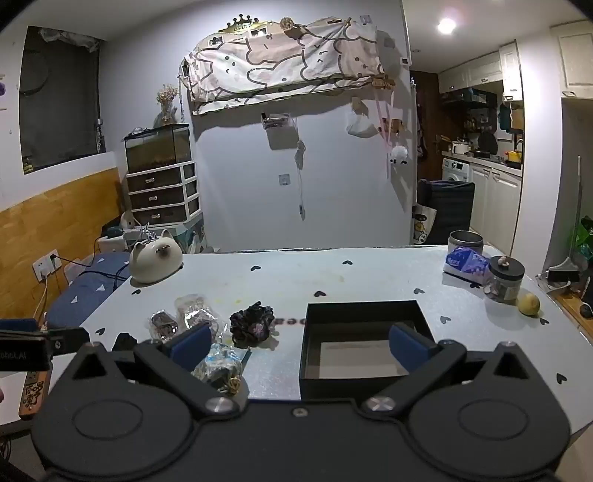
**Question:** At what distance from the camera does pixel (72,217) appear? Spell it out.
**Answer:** One hundred one centimetres.

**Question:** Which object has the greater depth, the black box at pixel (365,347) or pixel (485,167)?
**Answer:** Pixel (485,167).

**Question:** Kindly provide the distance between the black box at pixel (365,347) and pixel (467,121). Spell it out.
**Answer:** Three hundred sixty-four centimetres.

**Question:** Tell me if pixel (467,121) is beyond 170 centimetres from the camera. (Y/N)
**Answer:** Y.

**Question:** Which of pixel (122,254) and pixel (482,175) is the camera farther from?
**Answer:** Pixel (482,175).

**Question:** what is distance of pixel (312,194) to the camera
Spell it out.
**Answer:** One hundred thirty-nine centimetres.

